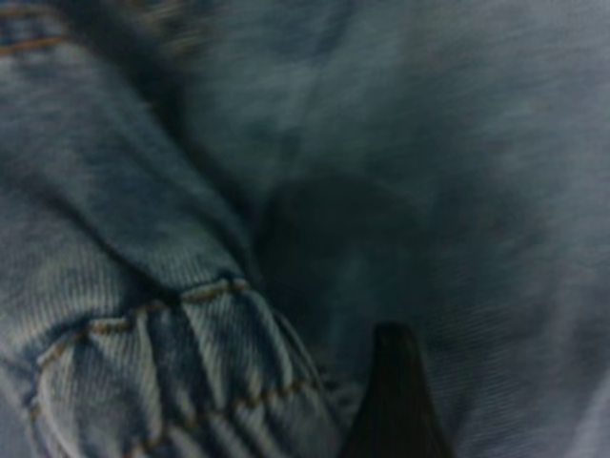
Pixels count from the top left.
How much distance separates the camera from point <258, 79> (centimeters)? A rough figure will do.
roughly 16 centimeters
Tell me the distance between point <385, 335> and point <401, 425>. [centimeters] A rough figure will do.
roughly 3 centimeters
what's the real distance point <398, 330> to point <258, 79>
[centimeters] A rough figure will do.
roughly 8 centimeters
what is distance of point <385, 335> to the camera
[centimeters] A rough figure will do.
roughly 12 centimeters
